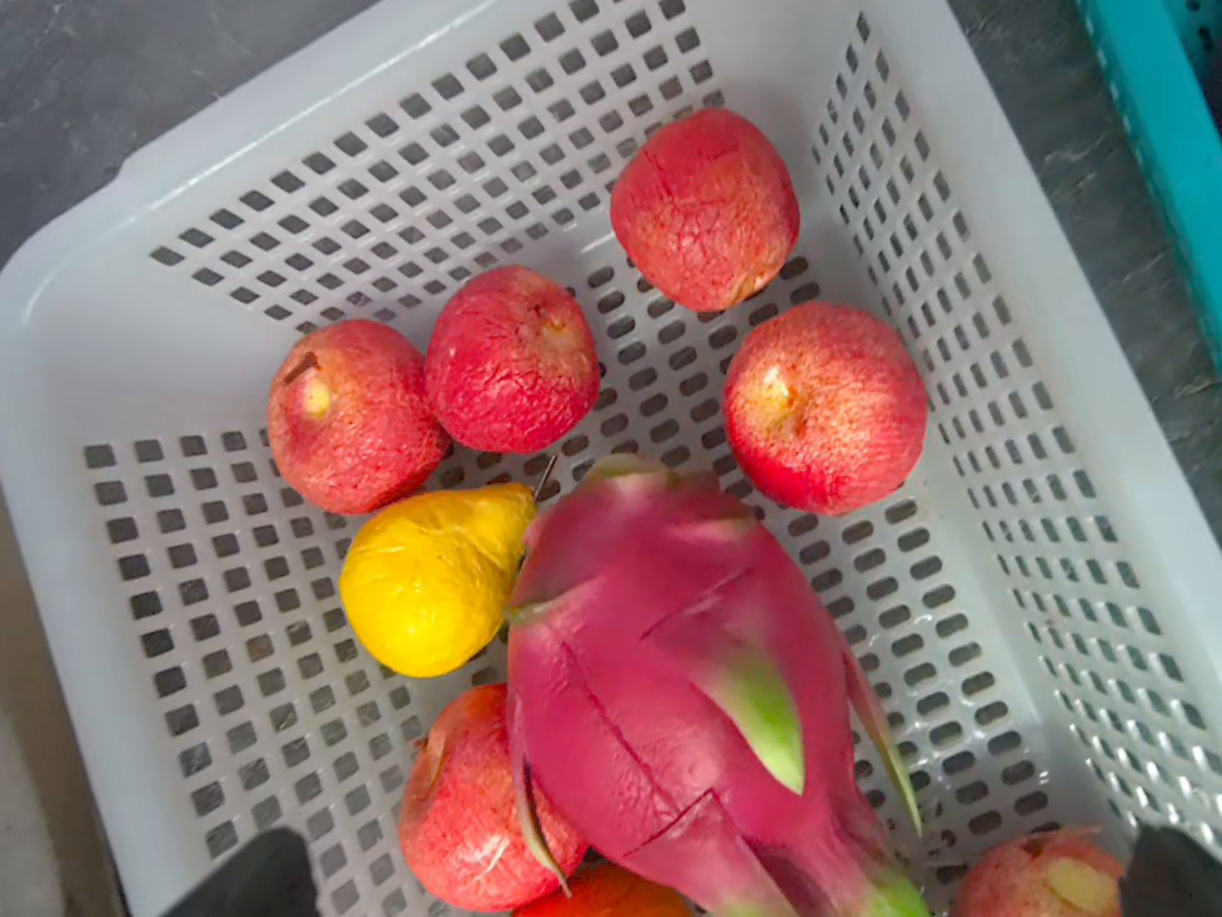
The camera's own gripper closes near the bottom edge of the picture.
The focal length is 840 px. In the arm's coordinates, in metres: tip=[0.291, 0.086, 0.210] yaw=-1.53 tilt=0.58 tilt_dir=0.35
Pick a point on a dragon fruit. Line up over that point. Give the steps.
Dragon fruit: at (675, 701)
Going straight down, the gripper lands at: (797, 658)
Offset right in the picture ≈ -0.027 m
Offset up in the picture ≈ -0.007 m
Picture right, in the arm's axes = (cos(yaw), sin(yaw)) = (cos(-1.53), sin(-1.53)) = (0.041, -0.999)
Picture up, in the arm's axes = (-sin(yaw), cos(yaw)) = (0.999, 0.041)
Move = offset right * picture right + offset up * picture up = -0.027 * (0.041, -0.999) + (-0.007) * (0.999, 0.041) = (-0.008, 0.027) m
Target = tip + move = (0.291, 0.086) + (-0.008, 0.027) = (0.283, 0.113) m
Distance to move = sqrt((-0.008)^2 + 0.027^2) = 0.028 m
Lined up already (within 0.02 m)? 0.028 >= 0.02, so no
